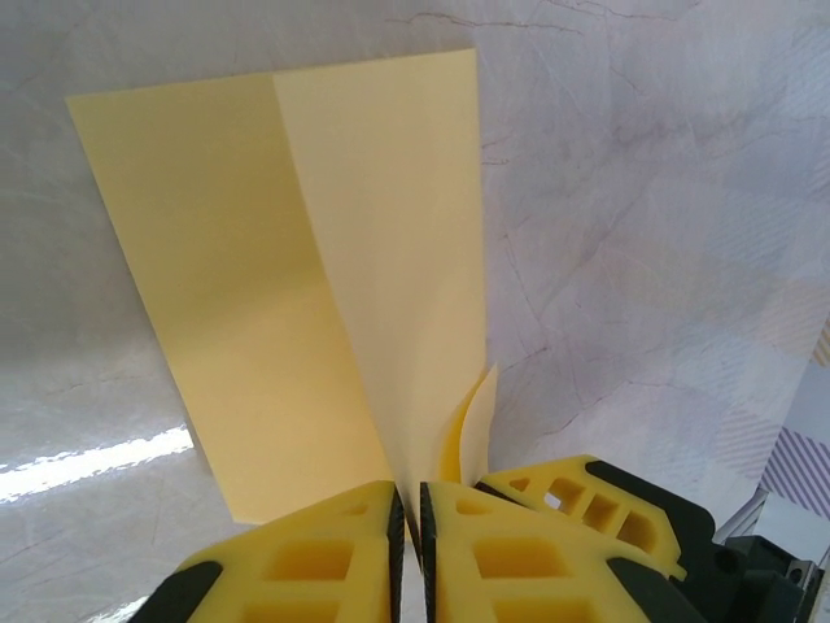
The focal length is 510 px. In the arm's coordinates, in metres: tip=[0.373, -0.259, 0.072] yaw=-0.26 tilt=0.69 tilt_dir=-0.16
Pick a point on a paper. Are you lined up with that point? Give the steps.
Paper: at (258, 261)
Going straight down, the gripper lands at: (285, 396)
Offset right in the image ≈ -0.003 m
Offset up in the image ≈ 0.035 m
Image right, in the arm's axes = (cos(yaw), sin(yaw)) = (cos(-0.26), sin(-0.26)) = (0.966, -0.257)
Image up, in the arm's axes = (-sin(yaw), cos(yaw)) = (0.257, 0.966)
Move = offset right · image right + offset up · image up = -0.003 · (0.966, -0.257) + 0.035 · (0.257, 0.966) = (0.006, 0.035) m
Target = tip + move = (0.373, -0.259) + (0.006, 0.035) = (0.379, -0.224) m
Distance to move = √(0.006² + 0.035²) = 0.036 m
Lined up (within 0.02 m)? 0.036 ≥ 0.02, so no
